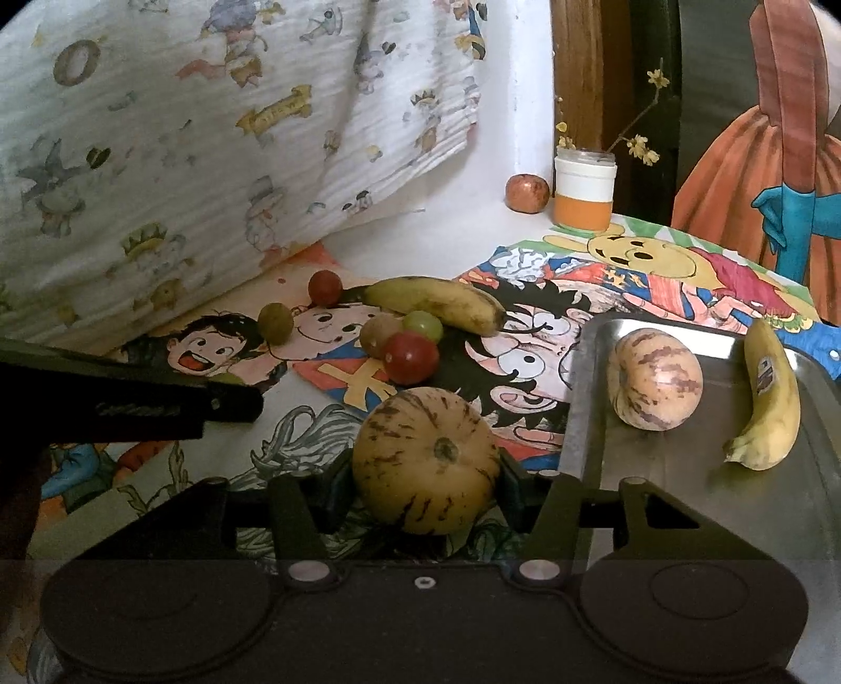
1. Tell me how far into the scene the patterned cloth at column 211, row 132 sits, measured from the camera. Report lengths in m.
It's 0.220 meters away.
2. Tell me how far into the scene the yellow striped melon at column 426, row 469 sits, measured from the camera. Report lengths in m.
It's 0.110 meters away.
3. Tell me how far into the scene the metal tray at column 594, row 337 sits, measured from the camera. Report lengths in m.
It's 0.239 meters away.
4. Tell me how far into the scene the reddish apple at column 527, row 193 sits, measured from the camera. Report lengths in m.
It's 0.515 meters away.
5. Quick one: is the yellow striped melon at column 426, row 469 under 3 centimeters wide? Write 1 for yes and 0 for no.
0
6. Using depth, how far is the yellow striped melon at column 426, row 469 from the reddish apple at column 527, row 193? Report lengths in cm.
51.0 centimeters or so.
